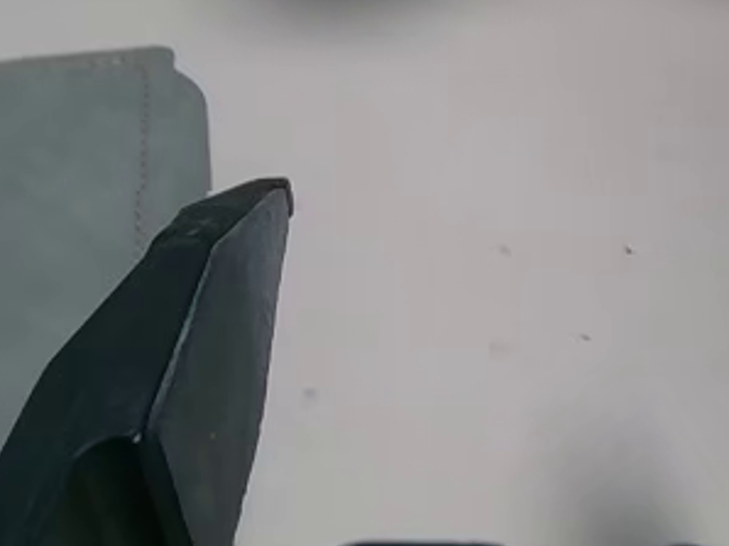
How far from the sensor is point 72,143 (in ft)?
0.657

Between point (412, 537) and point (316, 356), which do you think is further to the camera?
point (316, 356)

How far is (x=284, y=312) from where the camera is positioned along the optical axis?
205mm

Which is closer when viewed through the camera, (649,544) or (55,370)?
(55,370)

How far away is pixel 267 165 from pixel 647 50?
4.92 inches

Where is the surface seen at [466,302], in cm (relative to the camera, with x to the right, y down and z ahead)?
(2.2, 0.6, 20.6)

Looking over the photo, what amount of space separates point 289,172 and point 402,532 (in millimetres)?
100

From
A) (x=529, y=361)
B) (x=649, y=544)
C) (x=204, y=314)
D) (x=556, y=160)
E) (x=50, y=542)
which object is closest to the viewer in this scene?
(x=50, y=542)

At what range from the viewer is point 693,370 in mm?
192

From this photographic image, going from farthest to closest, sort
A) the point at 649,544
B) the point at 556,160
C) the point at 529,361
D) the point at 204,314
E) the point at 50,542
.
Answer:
the point at 556,160, the point at 529,361, the point at 649,544, the point at 204,314, the point at 50,542

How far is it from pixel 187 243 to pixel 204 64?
18.0 cm

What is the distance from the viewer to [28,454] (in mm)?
81

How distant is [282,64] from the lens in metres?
0.273

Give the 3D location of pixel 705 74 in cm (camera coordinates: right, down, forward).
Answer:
(10.1, -5.9, 27.3)

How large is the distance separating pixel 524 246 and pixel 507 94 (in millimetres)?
63

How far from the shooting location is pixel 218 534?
0.315 feet

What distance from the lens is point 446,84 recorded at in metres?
0.268

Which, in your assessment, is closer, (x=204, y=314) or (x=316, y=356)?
(x=204, y=314)

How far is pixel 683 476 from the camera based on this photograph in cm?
17.5

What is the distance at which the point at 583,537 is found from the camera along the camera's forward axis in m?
0.167

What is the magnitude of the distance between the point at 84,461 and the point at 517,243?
15.2cm

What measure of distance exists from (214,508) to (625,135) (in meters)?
0.185

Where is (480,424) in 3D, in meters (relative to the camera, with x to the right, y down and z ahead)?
(0.022, 0.028, 0.183)
